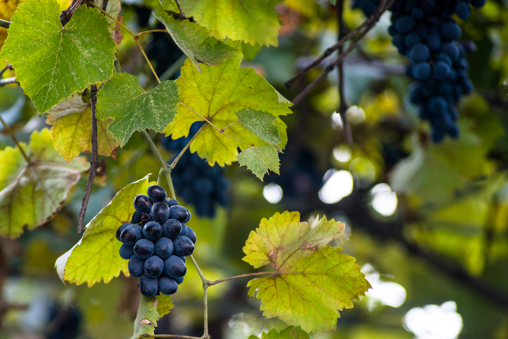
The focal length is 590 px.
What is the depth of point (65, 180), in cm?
69.4
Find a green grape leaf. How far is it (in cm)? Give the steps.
Location: (302, 272)
Opposite edges: (261, 220), (339, 316)
Size in the image = √((339 − 261)² + (316 − 220)²) = 124 px
Actual size ≈ 12.0 cm
Distance from the camera = focal length × actual size ÷ size in the image = 590 × 12.0 ÷ 124 = 57.1 cm
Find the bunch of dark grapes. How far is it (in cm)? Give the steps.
Location: (157, 242)
Opposite edges: (156, 184), (158, 294)
Size in the image = √((158 − 156)² + (294 − 184)²) = 110 px
Actual size ≈ 9.6 cm
Distance from the camera = focal length × actual size ÷ size in the image = 590 × 9.6 ÷ 110 = 51.5 cm
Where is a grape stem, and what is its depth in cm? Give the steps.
Location: (93, 162)
Opposite edges: (80, 232), (96, 84)
Size in the image = √((96 − 80)² + (232 − 84)²) = 149 px
Actual size ≈ 14.1 cm
Distance from the camera = focal length × actual size ÷ size in the image = 590 × 14.1 ÷ 149 = 55.8 cm
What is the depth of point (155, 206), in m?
0.511
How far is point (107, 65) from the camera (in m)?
0.532
